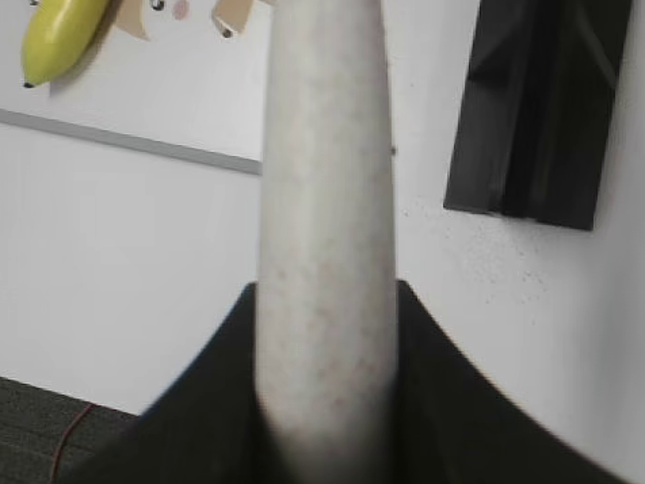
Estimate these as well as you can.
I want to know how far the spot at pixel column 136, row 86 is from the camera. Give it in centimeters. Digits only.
42.3
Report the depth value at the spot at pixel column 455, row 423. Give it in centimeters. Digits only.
7.5
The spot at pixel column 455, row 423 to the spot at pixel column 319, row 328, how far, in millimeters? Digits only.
21
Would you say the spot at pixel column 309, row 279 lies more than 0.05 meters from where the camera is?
yes
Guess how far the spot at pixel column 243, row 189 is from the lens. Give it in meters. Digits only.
0.408
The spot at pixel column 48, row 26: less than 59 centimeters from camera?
yes
